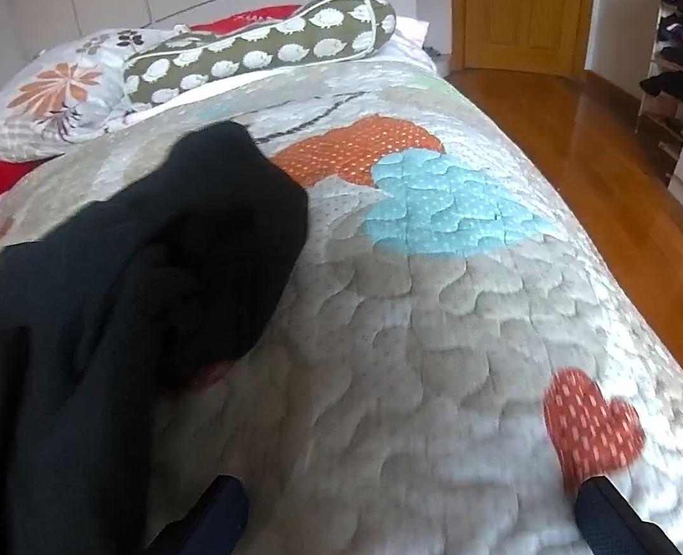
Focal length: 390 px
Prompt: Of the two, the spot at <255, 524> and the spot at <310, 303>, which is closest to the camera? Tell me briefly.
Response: The spot at <255, 524>, I think.

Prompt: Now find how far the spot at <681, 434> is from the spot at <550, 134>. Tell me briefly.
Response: 69.2 in or so.

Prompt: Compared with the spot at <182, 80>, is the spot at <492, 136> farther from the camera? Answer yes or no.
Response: no

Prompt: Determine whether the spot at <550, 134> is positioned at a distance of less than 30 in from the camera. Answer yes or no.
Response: no

